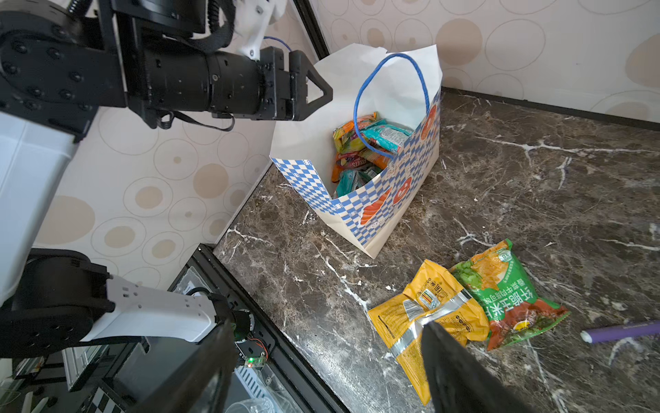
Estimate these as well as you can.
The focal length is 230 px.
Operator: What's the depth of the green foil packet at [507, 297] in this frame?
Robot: About 37.2 centimetres.
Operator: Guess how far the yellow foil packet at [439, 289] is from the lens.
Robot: About 39.9 centimetres.
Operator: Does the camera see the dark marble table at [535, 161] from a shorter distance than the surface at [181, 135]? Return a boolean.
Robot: True
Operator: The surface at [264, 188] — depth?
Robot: About 73.8 centimetres.
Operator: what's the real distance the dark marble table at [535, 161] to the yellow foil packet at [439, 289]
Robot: About 32.8 centimetres.
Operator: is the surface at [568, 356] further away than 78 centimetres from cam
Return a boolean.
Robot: False
